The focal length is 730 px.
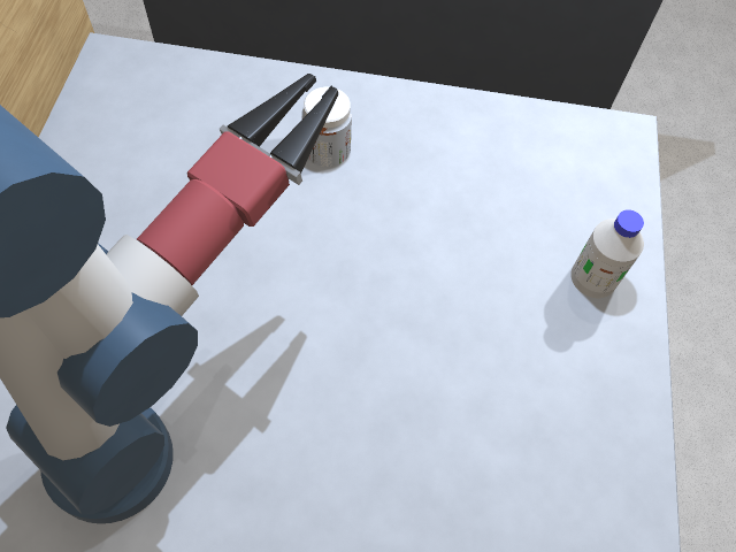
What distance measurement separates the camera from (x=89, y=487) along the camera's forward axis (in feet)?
2.175

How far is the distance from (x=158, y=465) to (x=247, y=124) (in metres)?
0.377

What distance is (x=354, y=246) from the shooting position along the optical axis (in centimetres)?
95.5

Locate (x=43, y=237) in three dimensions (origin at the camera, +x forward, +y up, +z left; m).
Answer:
(0.412, 0.022, 0.184)

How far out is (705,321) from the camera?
1703 millimetres

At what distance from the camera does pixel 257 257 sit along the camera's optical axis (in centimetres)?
94.1

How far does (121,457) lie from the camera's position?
67.8 centimetres

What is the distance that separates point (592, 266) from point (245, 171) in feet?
1.550

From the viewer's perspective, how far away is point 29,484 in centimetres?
78.9

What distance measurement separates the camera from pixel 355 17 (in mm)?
1313

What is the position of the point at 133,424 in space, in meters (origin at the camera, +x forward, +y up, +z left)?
(0.696, -0.142, 0.224)

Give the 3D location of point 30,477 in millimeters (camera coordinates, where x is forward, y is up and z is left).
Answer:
(793, -220, 367)

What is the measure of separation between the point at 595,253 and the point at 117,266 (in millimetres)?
558

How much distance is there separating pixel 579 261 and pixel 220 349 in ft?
1.506

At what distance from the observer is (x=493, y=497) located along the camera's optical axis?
0.804 metres

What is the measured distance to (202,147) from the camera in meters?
1.024
